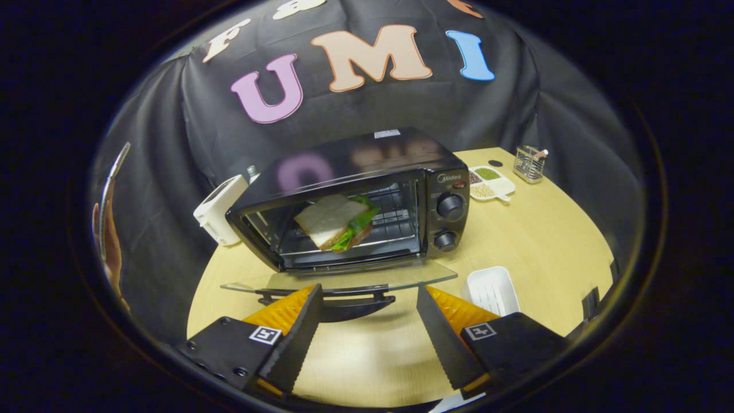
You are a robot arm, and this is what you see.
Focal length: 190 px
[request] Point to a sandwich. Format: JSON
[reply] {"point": [336, 222]}
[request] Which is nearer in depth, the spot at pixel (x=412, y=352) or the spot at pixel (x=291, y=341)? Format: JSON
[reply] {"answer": "spot at pixel (x=291, y=341)"}
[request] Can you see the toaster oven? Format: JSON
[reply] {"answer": true}
